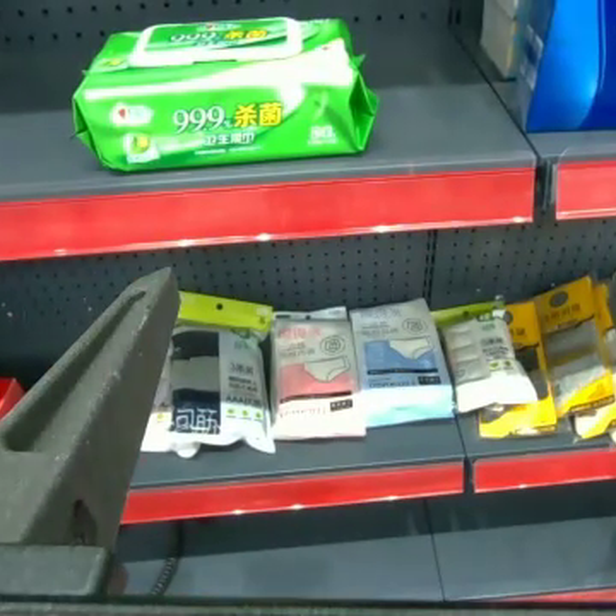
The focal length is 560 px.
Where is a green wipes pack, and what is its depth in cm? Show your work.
Location: (226, 93)
Edges: (73, 104), (363, 81)
Apparent size = √((363 − 73)² + (104 − 81)²) = 291 px
Real size ≈ 18.7 cm
Depth = focal length × real size ÷ apparent size = 560 × 18.7 ÷ 291 = 36.0 cm
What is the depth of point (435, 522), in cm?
107.3
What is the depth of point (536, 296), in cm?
86.3
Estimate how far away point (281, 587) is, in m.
0.968
